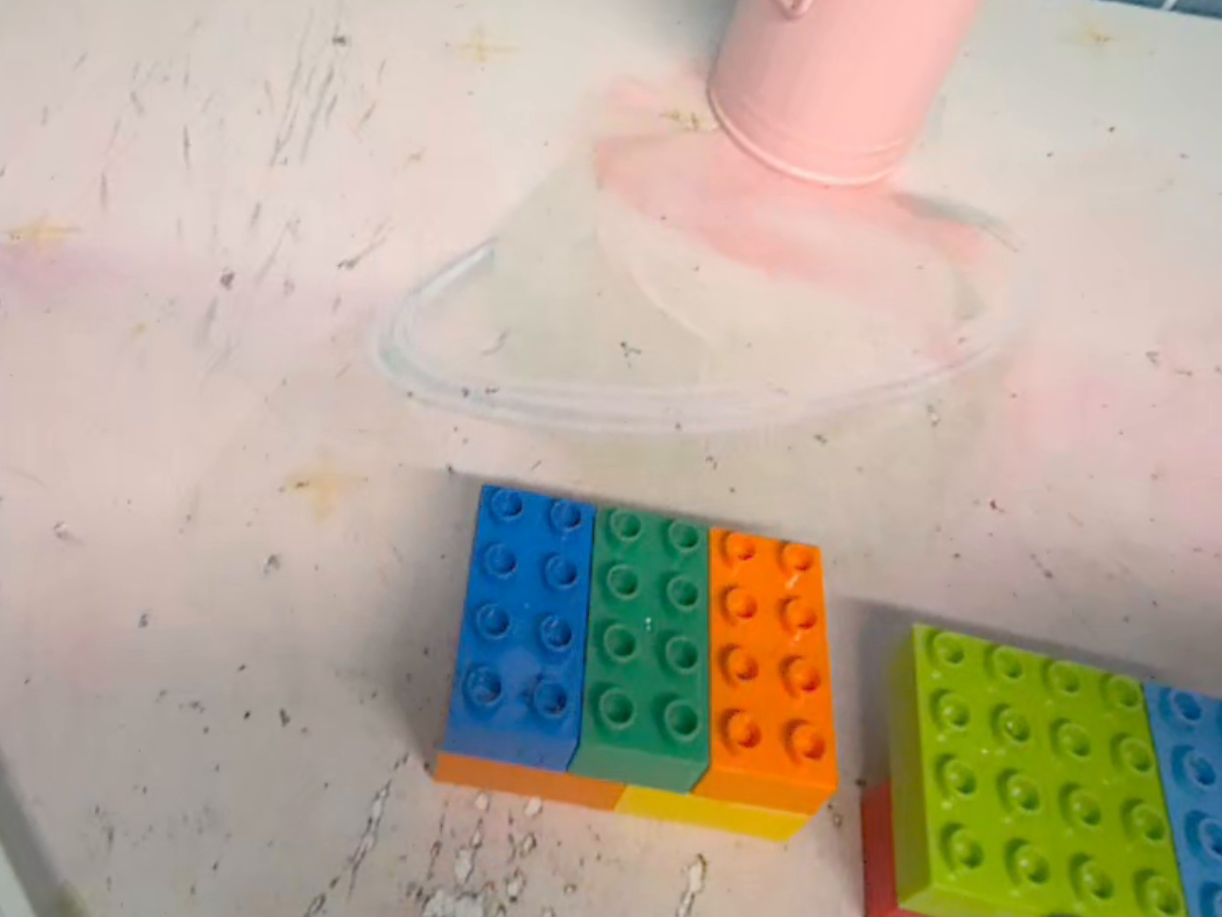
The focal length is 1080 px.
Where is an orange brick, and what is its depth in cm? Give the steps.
Location: (772, 767)
Endpoints: (711, 668), (830, 677)
Size in pixels = sqrt((830 - 711)**2 + (677 - 668)**2) = 119 px
True size ~ 3.2 cm
Distance = focal length * true size / size in pixels = 1080 * 3.2 / 119 = 29.0 cm
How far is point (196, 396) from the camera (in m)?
0.348
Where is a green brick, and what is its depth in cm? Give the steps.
Location: (643, 741)
Endpoints: (587, 644), (704, 656)
Size in pixels = sqrt((704 - 587)**2 + (656 - 644)**2) = 118 px
True size ~ 3.1 cm
Distance = focal length * true size / size in pixels = 1080 * 3.1 / 118 = 28.4 cm
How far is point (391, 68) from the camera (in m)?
0.461
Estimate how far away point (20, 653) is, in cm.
29.2
